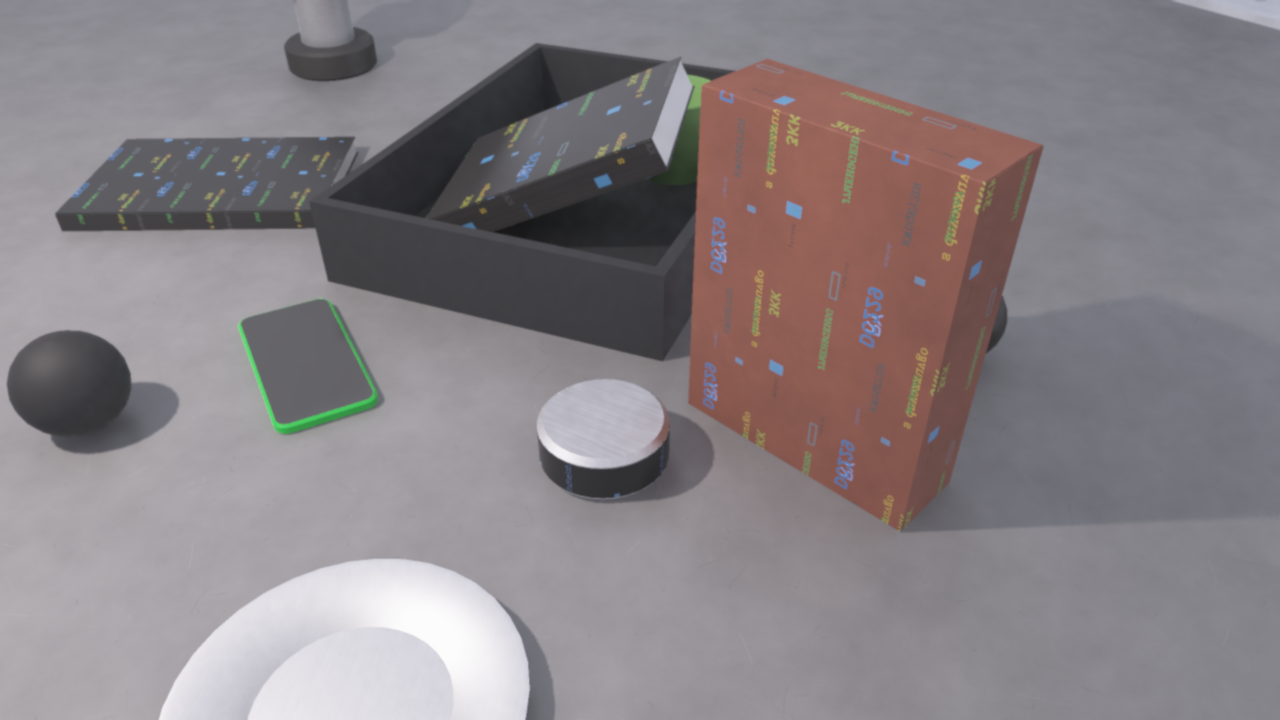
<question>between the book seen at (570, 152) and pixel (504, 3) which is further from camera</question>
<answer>pixel (504, 3)</answer>
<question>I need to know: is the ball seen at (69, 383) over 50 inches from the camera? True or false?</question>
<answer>false</answer>
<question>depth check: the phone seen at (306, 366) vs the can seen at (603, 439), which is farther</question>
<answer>the phone</answer>
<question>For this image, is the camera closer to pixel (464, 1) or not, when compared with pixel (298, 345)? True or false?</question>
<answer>false</answer>
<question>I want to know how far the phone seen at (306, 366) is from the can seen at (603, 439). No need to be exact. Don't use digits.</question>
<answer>ten inches</answer>
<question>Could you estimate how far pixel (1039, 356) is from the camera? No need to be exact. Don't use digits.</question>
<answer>twenty-eight inches</answer>
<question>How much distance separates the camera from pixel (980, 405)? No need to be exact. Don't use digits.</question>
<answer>twenty-six inches</answer>
